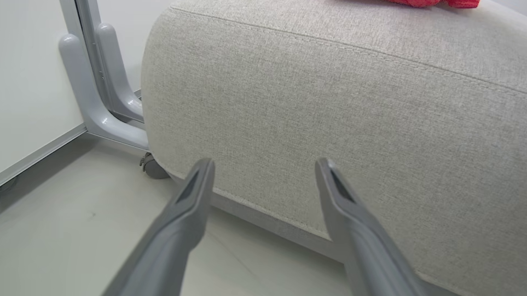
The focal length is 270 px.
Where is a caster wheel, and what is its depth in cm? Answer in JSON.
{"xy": [148, 167], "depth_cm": 52.1}
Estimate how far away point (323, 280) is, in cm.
40.4
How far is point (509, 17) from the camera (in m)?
0.28
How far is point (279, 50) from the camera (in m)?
0.25
